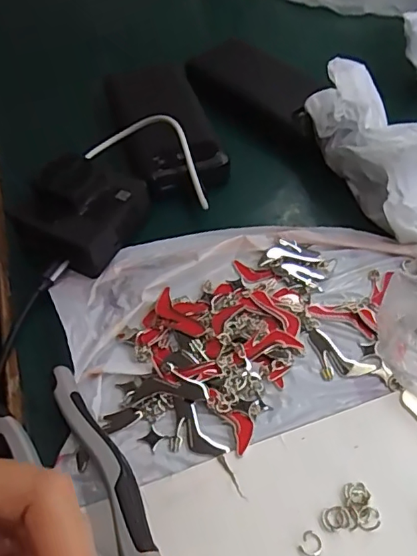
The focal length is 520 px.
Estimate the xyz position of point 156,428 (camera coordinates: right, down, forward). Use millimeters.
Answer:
(-31, 90, 304)

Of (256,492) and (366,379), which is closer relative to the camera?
(256,492)

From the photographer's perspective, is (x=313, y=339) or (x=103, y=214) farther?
(x=103, y=214)

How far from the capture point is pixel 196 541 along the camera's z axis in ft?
0.847

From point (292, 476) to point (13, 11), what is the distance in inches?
32.36

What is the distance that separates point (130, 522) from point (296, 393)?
12.4cm

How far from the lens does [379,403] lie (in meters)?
0.308

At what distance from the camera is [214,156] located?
42.4 centimetres

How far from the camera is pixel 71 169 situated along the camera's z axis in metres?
0.391

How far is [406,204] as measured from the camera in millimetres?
363

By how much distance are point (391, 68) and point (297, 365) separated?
478mm

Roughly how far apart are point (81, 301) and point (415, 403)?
23.1 centimetres

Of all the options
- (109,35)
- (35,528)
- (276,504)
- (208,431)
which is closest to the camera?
(35,528)

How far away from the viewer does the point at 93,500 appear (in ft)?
0.908

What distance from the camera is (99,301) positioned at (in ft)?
1.193

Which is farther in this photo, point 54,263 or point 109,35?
point 109,35

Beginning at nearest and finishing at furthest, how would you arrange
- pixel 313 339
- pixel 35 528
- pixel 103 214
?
pixel 35 528
pixel 313 339
pixel 103 214

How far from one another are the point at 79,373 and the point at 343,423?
16.4 centimetres

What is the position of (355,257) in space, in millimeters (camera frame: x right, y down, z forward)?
(109, -15, 384)

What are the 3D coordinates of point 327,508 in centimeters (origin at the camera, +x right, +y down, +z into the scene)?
(6.5, 12.6, 26.9)

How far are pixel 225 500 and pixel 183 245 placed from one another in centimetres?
19.2

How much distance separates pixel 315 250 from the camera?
0.387 metres

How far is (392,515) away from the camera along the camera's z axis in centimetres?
26.6
